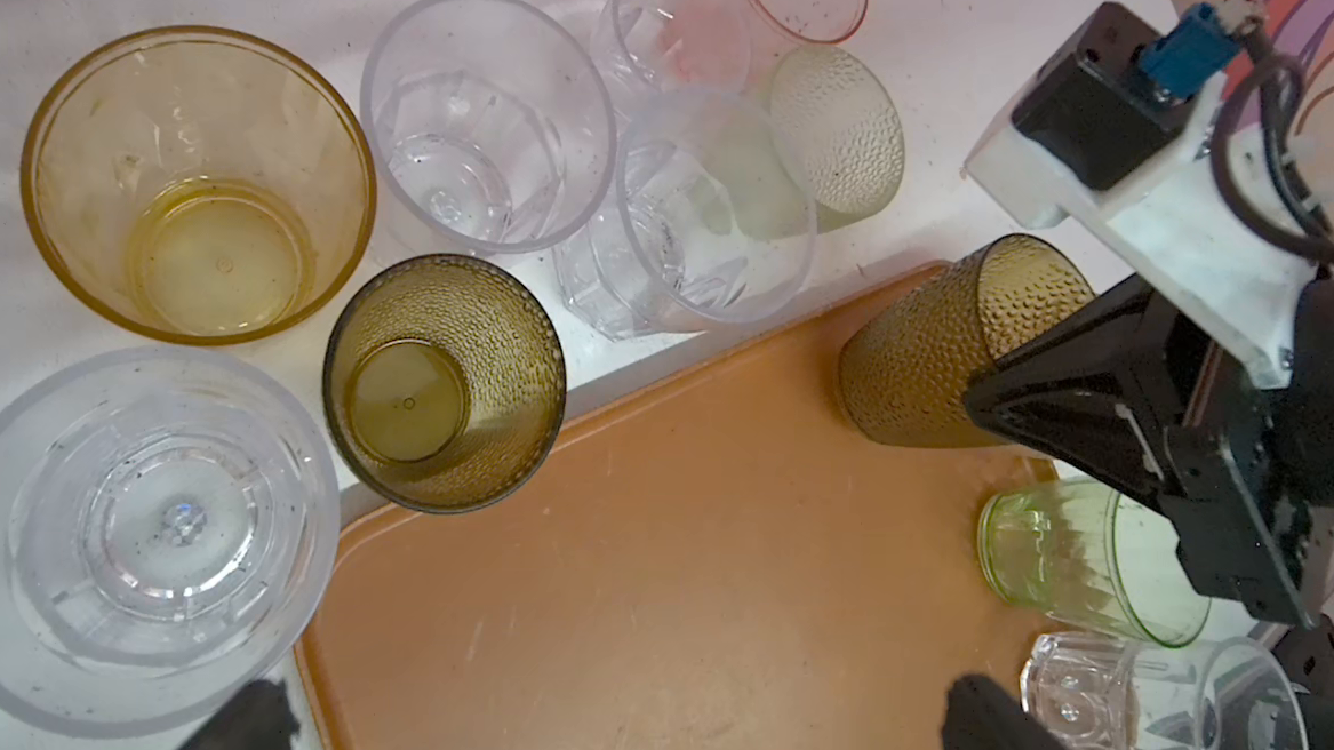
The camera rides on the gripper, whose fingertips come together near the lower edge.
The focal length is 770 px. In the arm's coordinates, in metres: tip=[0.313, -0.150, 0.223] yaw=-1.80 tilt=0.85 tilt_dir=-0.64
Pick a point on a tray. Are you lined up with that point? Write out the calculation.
Tray: at (630, 677)
Spot straight below the gripper: (366, 606)
Gap right in the image ≈ 0.105 m
Gap up in the image ≈ -0.029 m
Image right, in the arm's axes = (cos(yaw), sin(yaw)) = (cos(-1.80), sin(-1.80)) = (-0.227, -0.974)
Image up, in the arm's axes = (-sin(yaw), cos(yaw)) = (0.974, -0.227)
Move = gap right × image right + gap up × image up = 0.105 × (-0.227, -0.974) + (-0.029) × (0.974, -0.227) = (-0.052, -0.096) m
Goal = tip + move = (0.313, -0.150) + (-0.052, -0.096) = (0.261, -0.246) m
Length of the move = √((-0.052)² + (-0.096)²) = 0.109 m
Lined up (within 0.02 m)? 0.109 ≥ 0.02, so no
